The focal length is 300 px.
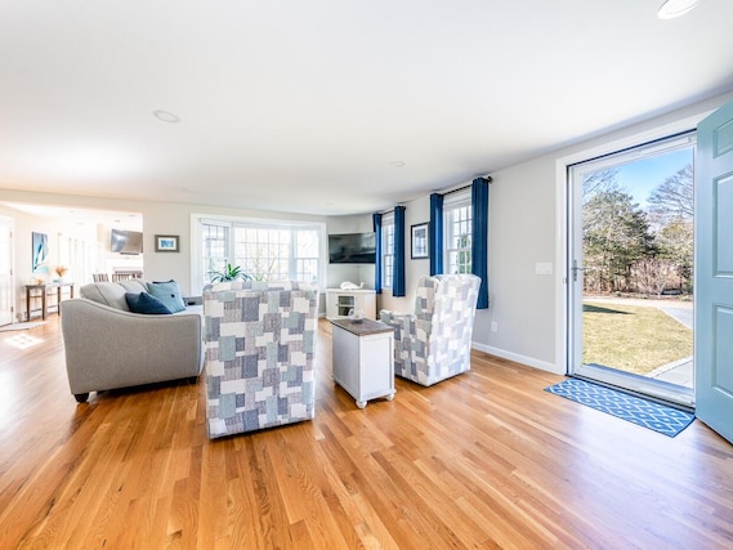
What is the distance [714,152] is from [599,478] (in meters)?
2.17

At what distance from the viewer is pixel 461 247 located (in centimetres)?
436

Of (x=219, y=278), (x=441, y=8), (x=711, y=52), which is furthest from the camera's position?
(x=219, y=278)

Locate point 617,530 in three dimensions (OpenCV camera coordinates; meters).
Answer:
(1.04, 1.05, 1.22)

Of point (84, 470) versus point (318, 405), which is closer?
point (84, 470)

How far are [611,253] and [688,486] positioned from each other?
2.33 meters

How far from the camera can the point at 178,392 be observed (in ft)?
9.08

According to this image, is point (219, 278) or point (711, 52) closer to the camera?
point (711, 52)

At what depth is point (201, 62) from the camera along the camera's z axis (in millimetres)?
1780

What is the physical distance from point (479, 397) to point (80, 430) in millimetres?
2901

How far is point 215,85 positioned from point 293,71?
559 millimetres

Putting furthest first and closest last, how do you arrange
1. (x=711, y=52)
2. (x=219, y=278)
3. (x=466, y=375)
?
(x=219, y=278) > (x=466, y=375) > (x=711, y=52)

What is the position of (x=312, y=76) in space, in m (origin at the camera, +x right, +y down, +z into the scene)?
(-0.33, -1.24, 1.91)

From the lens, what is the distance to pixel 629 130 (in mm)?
2526

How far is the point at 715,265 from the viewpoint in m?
1.93

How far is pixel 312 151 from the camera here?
10.3 ft

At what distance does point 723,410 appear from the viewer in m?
1.86

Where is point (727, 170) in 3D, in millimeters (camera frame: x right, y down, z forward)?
(2236, -645, 1811)

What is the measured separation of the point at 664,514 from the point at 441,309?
176cm

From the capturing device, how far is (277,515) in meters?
1.34

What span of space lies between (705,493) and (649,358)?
2057 mm

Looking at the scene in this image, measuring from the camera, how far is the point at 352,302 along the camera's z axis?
6.25m

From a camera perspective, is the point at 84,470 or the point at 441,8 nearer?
the point at 441,8
